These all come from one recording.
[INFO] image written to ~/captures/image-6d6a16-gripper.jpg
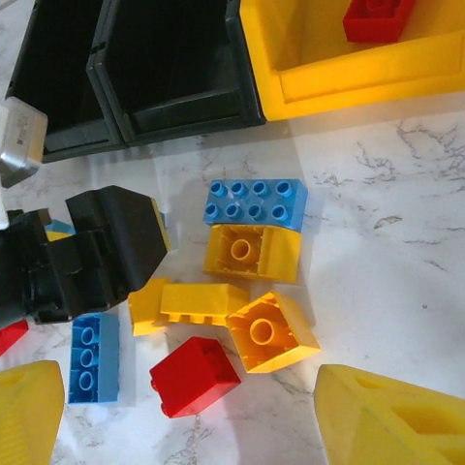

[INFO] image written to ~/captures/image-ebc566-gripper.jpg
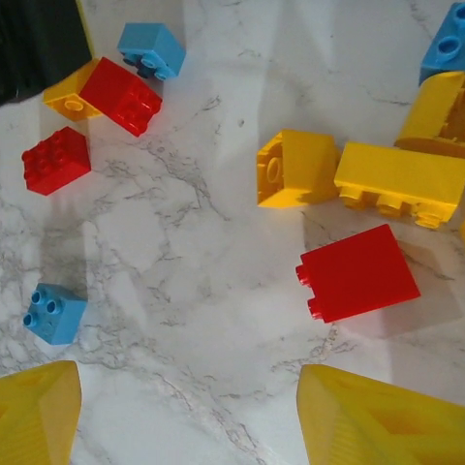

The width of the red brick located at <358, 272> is 3.8cm.
